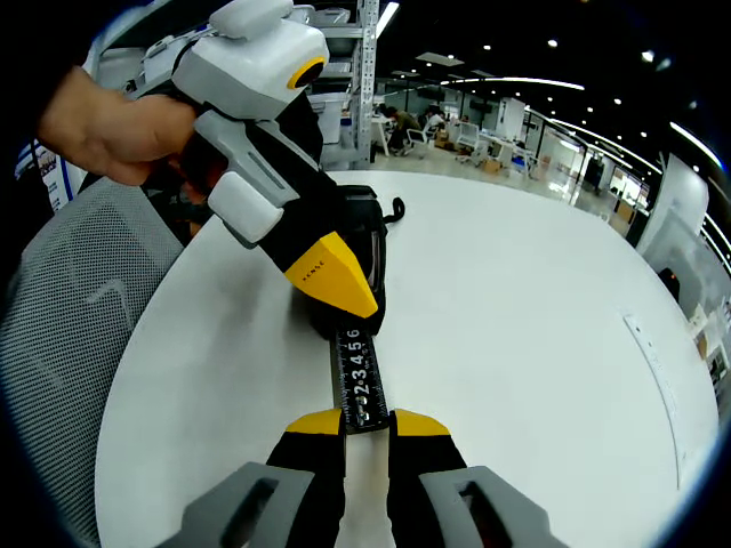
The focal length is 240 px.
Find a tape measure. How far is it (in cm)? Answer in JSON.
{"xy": [363, 408], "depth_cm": 11.1}
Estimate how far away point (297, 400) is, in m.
0.134
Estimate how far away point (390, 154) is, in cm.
356.4
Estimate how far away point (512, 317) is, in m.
0.191
